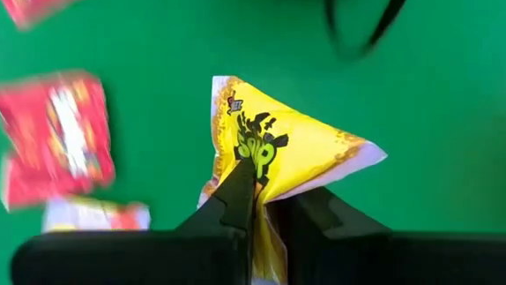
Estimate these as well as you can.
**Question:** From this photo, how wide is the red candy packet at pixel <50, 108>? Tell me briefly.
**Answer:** It's about 66 mm across.

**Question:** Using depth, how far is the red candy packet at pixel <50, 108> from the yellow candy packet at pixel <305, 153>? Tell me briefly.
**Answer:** Around 197 mm, point to point.

